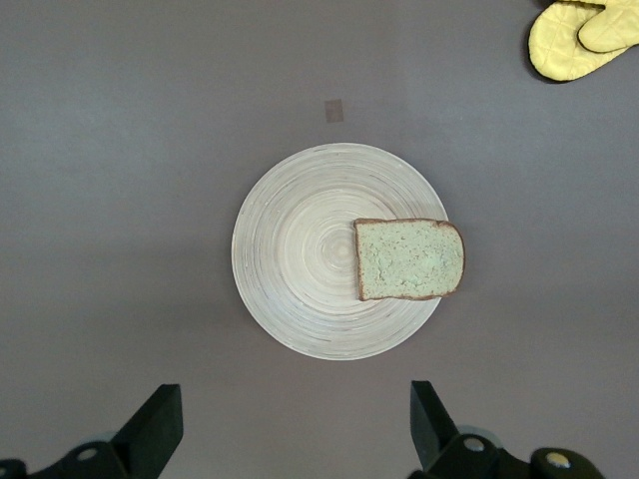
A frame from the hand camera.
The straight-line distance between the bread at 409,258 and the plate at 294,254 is 16.2 centimeters.
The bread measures 13.9 centimeters across.
